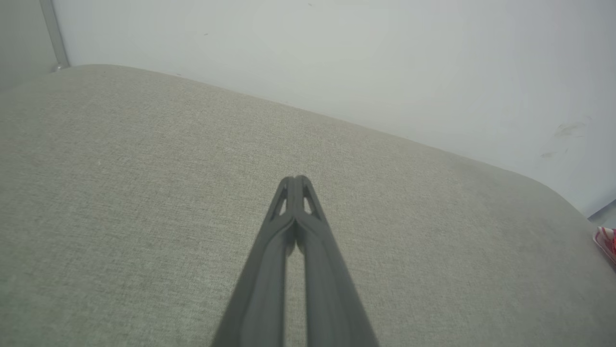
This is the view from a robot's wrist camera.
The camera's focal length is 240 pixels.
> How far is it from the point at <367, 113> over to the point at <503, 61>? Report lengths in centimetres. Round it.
I'd say 34 cm.
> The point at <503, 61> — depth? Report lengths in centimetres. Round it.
56 cm, roughly.
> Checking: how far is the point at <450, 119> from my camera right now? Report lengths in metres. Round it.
Roughly 0.66 m.
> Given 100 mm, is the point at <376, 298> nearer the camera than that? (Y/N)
N
